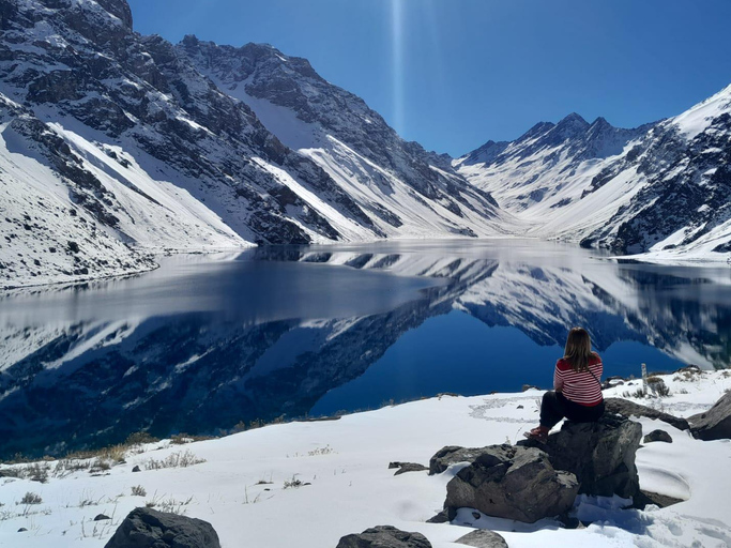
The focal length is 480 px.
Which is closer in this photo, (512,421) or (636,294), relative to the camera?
(512,421)

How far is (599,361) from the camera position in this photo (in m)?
7.51

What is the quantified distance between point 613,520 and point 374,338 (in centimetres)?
2783

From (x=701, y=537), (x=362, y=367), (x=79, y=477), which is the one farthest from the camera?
(x=362, y=367)

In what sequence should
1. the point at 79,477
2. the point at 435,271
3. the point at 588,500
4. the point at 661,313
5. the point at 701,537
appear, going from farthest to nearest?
the point at 435,271, the point at 661,313, the point at 79,477, the point at 588,500, the point at 701,537

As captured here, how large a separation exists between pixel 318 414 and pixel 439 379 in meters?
7.78

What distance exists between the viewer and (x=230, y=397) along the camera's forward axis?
23.5 meters

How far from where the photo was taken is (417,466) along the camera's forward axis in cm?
906

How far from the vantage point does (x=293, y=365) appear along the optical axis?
28.2 meters

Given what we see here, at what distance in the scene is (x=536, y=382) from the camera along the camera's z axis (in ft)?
82.3

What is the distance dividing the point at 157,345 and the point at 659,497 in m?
30.0

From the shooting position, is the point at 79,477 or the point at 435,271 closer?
the point at 79,477

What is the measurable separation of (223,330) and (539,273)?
50.6 meters

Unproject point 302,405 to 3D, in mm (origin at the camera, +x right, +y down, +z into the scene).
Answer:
(-2998, 6231, 22640)

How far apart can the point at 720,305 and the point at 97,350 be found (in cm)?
5033

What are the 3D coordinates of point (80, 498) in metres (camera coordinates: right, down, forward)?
(-4.55, 3.58, 7.64)

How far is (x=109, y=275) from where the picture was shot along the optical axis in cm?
5874

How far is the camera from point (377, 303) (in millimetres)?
44962

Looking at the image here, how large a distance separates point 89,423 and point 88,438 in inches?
69.9

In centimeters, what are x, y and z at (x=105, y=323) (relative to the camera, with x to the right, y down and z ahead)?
(-1915, 368, 3520)

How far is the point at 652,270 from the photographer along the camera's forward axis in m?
75.4

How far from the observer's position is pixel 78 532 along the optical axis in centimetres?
582

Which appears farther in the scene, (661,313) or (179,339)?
(661,313)
